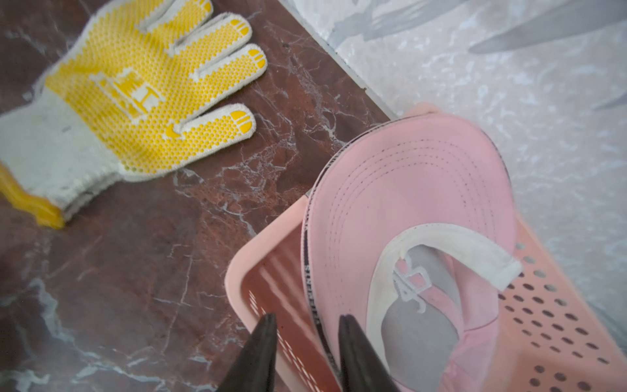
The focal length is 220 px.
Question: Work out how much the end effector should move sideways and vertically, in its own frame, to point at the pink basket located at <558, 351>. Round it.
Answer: 25 centimetres to the right and 14 centimetres down.

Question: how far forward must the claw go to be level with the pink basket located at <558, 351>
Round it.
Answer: 7 centimetres.

